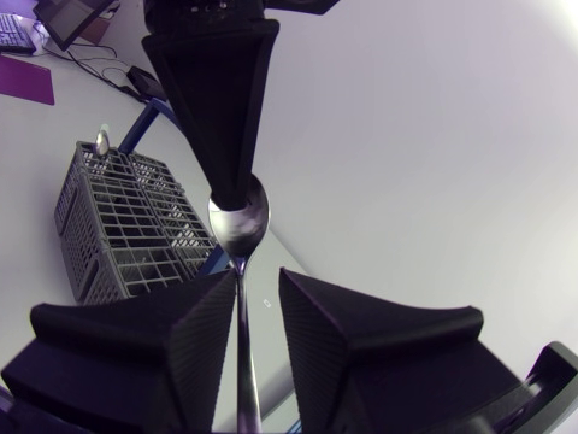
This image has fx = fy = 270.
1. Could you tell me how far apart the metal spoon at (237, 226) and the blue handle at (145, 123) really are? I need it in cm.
24.8 cm
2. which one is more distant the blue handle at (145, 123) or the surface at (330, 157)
the surface at (330, 157)
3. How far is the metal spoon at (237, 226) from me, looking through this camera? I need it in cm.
12.7 cm
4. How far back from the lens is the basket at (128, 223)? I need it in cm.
23.7 cm
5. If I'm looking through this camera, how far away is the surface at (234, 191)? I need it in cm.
12.0 cm
